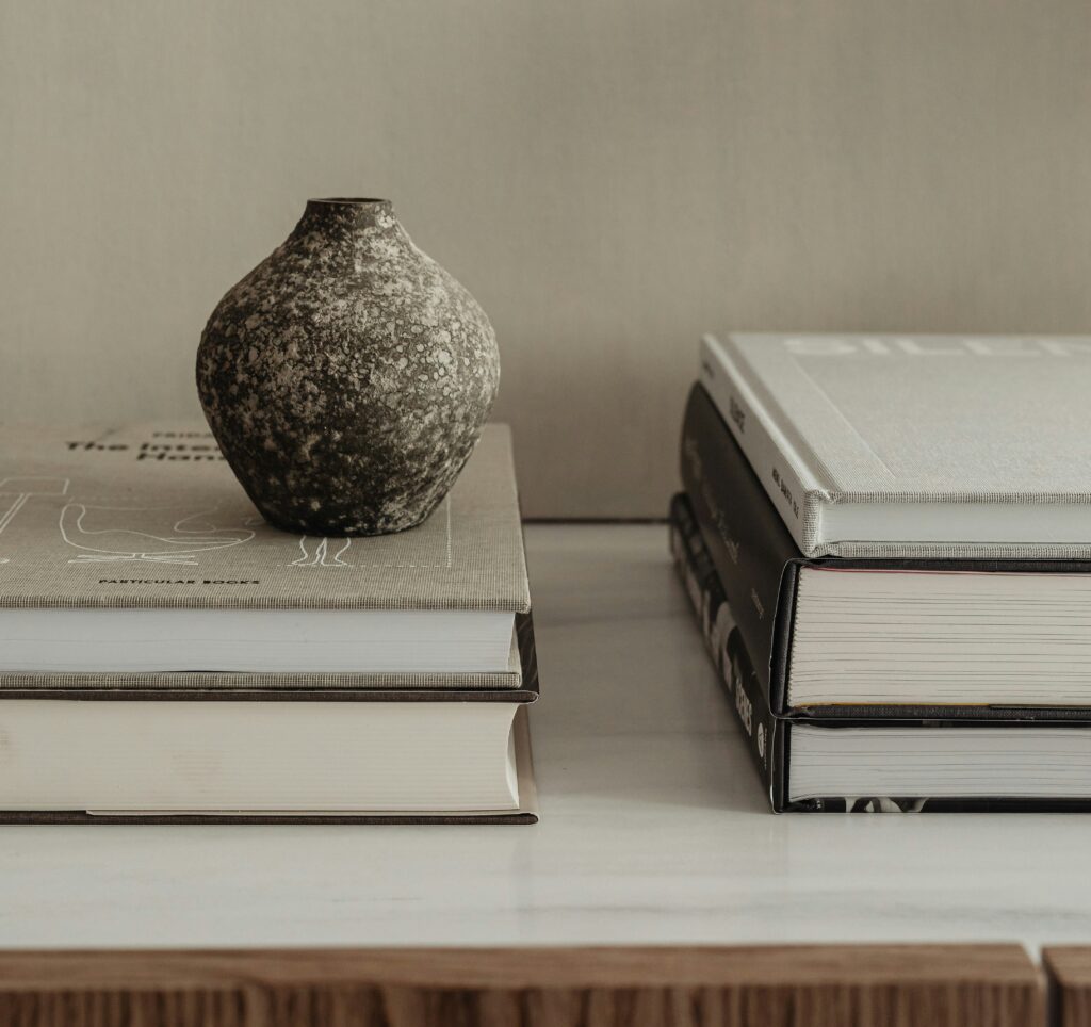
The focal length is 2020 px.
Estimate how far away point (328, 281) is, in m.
0.611
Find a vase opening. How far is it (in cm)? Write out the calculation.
Pixel: (349, 201)
Endpoints: (307, 201), (390, 201)
Apparent size = 390 - 307 = 83 px
True size: about 2.6 cm
Distance from the camera = focal length * true size / apparent size = 2020 * 2.6 / 83 = 63.3 cm
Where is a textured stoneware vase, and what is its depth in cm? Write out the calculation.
Pixel: (348, 376)
Endpoints: (342, 534), (355, 199)
Apparent size = sqrt((355 - 342)^2 + (534 - 199)^2) = 335 px
True size: about 10.2 cm
Distance from the camera = focal length * true size / apparent size = 2020 * 10.2 / 335 = 61.5 cm
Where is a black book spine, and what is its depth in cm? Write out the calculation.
Pixel: (743, 538)
Endpoints: (694, 388), (782, 712)
Apparent size = sqrt((782 - 694)^2 + (712 - 388)^2) = 336 px
True size: about 10.9 cm
Distance from the camera = focal length * true size / apparent size = 2020 * 10.9 / 336 = 65.5 cm
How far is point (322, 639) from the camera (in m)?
0.585
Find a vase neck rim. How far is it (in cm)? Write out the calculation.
Pixel: (348, 211)
Endpoints: (304, 211), (393, 211)
Apparent size = 393 - 304 = 89 px
True size: about 2.8 cm
Distance from the camera = focal length * true size / apparent size = 2020 * 2.8 / 89 = 63.6 cm
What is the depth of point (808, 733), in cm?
59.8
